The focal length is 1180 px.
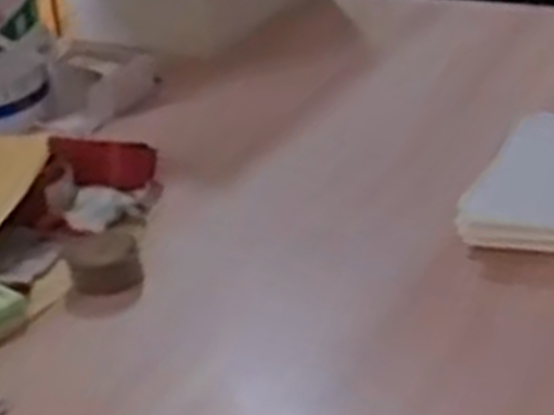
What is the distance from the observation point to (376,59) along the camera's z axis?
1.684m

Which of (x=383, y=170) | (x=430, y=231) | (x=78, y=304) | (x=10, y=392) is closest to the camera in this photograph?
(x=10, y=392)

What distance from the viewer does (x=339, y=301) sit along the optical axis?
1.210m

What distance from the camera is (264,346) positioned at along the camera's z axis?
1154mm

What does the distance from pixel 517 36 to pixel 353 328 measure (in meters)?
0.662

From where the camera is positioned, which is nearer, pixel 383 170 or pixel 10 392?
pixel 10 392

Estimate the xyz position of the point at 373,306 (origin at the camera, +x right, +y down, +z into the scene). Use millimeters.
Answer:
(98, 101, 1194)

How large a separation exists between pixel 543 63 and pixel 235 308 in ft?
2.174

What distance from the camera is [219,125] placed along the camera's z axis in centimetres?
157.3

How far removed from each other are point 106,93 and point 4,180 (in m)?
0.328

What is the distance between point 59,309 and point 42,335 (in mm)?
39

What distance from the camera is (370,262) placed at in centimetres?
128.8

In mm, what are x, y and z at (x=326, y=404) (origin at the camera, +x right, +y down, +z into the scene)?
(46, 181, 1088)

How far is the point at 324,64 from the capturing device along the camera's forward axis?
5.502ft

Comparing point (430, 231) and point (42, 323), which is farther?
point (430, 231)

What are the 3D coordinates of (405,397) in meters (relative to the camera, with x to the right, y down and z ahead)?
(0.118, 0.175, 1.081)

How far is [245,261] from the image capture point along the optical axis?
1284 mm

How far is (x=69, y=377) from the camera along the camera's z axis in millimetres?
1080

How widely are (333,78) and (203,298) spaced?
0.564 metres

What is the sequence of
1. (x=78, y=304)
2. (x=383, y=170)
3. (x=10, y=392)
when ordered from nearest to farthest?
(x=10, y=392) → (x=78, y=304) → (x=383, y=170)

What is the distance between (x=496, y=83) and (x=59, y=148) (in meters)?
0.615

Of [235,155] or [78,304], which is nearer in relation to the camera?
[78,304]

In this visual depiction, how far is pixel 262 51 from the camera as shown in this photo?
1.681 m
